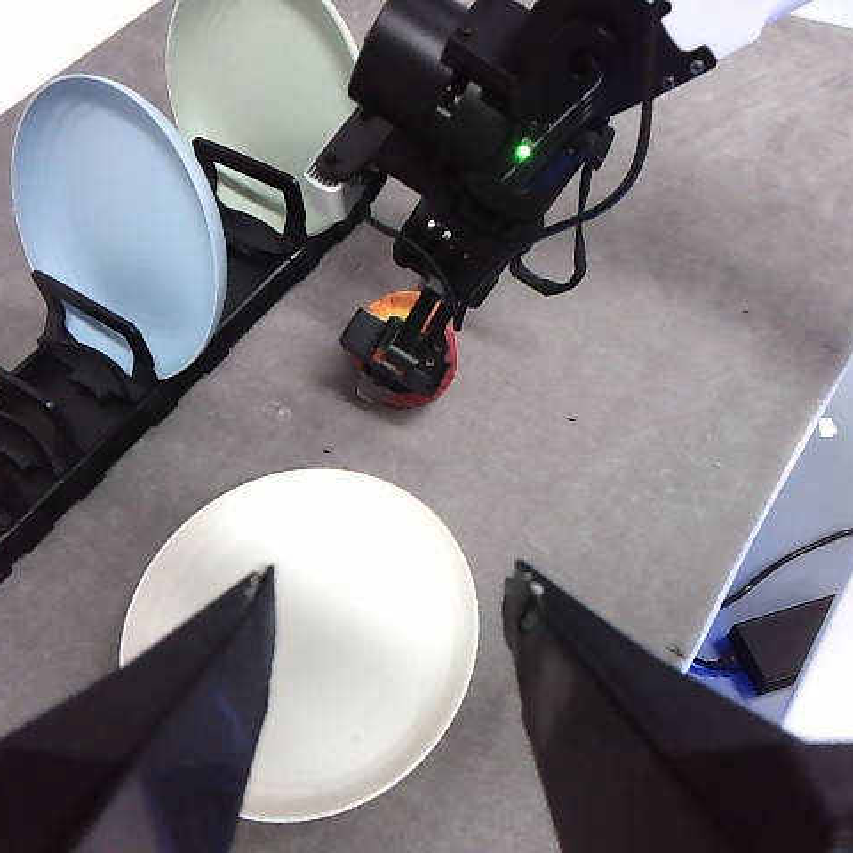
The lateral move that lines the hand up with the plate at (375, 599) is 0.010m to the left.
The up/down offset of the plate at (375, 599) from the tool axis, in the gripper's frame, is 0.195m down.
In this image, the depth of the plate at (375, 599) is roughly 0.485m.
